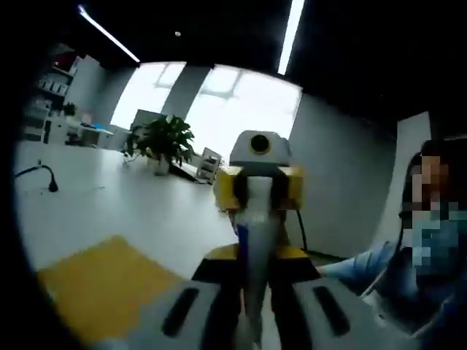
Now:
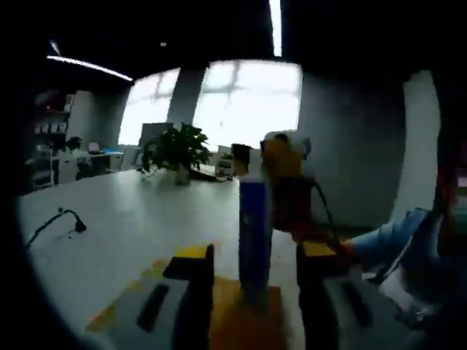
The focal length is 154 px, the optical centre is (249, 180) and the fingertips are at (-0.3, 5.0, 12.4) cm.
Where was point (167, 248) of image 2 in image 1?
[128, 229]
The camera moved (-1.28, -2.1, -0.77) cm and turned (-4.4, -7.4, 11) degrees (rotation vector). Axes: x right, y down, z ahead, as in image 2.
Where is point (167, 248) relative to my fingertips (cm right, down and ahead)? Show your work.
In image 1: (128, 229)
Lens distortion: too large to triangulate
Estimated depth ≈ 28.6 cm
Right of the camera ≈ -18.4 cm
Down from the camera ≈ 15.3 cm
From the fingertips = (right, down, depth) − fingertips = (-18.4, 15.3, 28.6) − (-0.3, 5.0, 12.4) = (-18.1, 10.3, 16.2) cm
Would closing now pinch that exact spot? no
